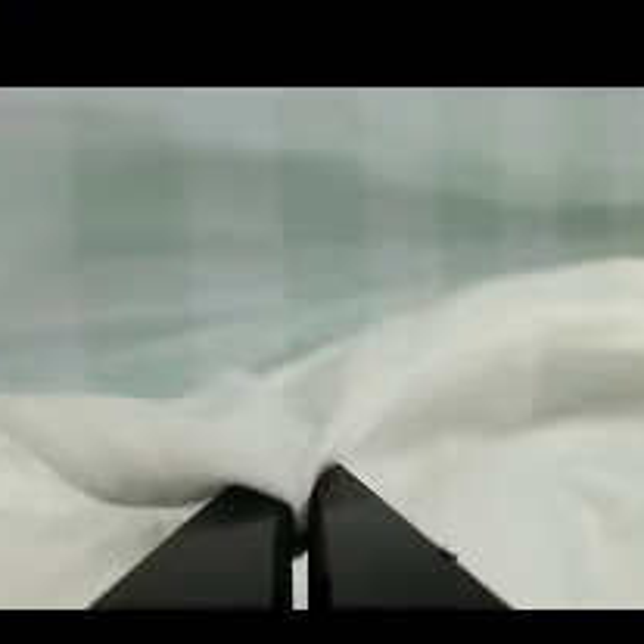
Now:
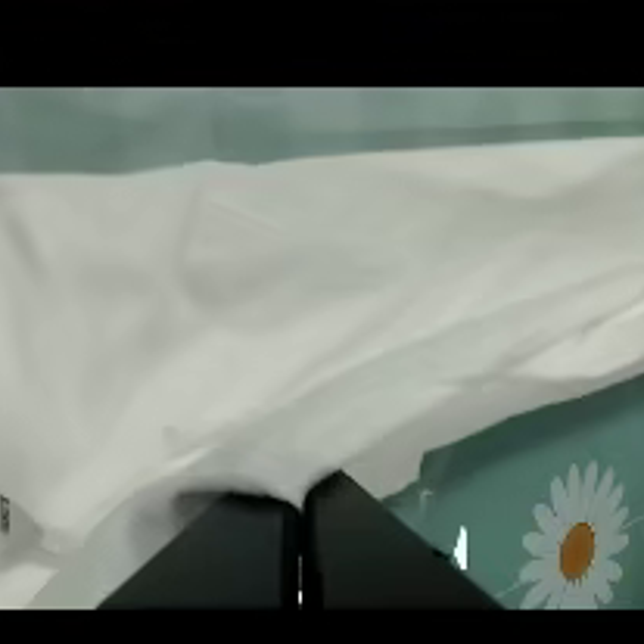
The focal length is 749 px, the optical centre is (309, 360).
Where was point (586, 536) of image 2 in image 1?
out of view
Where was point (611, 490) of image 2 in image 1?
out of view
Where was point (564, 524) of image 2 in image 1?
out of view
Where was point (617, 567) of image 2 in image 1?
out of view
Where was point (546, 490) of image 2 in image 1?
out of view
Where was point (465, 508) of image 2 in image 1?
out of view
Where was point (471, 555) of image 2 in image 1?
out of view
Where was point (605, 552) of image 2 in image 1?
out of view
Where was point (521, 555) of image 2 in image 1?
out of view
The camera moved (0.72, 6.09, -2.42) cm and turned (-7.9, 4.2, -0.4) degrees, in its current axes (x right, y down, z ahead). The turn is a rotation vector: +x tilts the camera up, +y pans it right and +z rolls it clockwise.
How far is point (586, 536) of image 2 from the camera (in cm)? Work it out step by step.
Match in image 1: out of view, so can't triangulate
Estimated depth ≈ 49.1 cm
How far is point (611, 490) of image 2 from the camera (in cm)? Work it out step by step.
Match in image 1: out of view, so can't triangulate
Estimated depth ≈ 50.3 cm
